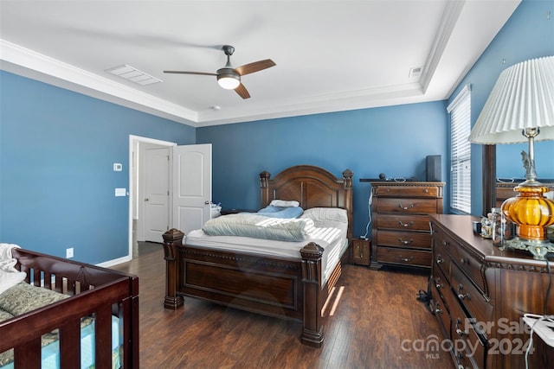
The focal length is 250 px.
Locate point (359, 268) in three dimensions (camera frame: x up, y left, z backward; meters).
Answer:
(-1.26, -1.24, -3.75)

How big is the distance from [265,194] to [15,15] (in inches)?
141

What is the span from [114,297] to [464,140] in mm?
3763

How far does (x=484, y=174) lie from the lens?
2.26 metres

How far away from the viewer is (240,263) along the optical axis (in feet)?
7.39

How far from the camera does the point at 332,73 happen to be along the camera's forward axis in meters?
3.30

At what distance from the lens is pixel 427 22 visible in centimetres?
223

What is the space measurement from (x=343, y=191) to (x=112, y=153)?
12.1 ft

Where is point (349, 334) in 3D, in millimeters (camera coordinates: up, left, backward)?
(-1257, -603, -2088)

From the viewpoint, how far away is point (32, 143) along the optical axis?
119 inches

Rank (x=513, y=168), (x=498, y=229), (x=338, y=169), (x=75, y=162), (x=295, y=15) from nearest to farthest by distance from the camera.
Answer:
(x=498, y=229) → (x=513, y=168) → (x=295, y=15) → (x=75, y=162) → (x=338, y=169)

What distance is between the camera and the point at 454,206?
3498mm

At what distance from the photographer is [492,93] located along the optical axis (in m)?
1.21

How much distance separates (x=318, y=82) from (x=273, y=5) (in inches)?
66.6

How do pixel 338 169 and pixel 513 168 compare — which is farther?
pixel 338 169

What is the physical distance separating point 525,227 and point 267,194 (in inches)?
144

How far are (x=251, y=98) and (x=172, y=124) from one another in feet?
5.93

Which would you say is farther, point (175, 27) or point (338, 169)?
point (338, 169)

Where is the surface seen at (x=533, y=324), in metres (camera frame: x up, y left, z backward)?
(-0.51, -0.94, -0.92)

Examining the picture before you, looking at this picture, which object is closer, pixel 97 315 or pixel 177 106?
pixel 97 315

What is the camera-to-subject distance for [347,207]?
3947 millimetres

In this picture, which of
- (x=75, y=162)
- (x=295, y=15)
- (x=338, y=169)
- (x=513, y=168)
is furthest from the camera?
(x=338, y=169)

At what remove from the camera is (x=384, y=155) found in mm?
4070
